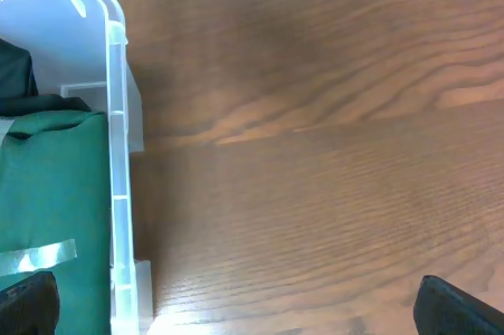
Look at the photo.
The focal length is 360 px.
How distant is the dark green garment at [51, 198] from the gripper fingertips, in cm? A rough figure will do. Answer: 15 centimetres.
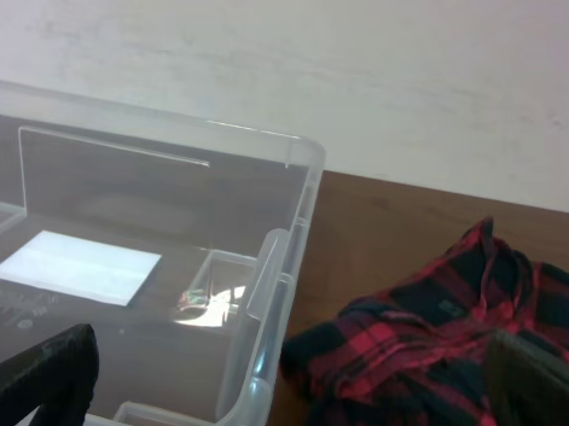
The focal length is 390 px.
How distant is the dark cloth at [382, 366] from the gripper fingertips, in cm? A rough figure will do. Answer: 17 centimetres.
